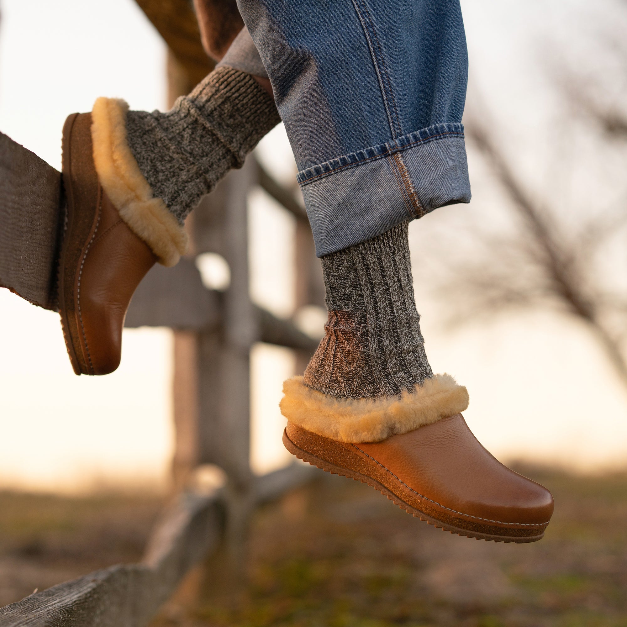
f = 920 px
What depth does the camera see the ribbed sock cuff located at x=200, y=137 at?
0.915 meters
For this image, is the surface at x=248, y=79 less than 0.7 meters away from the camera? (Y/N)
N
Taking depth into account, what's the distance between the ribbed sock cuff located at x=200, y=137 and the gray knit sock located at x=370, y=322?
0.252 meters
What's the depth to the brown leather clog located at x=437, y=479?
0.863 meters
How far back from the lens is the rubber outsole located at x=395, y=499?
0.891 meters
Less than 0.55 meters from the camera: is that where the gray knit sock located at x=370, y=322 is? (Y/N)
N
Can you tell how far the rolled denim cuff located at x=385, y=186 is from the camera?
0.805 meters
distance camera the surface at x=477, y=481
0.867 meters
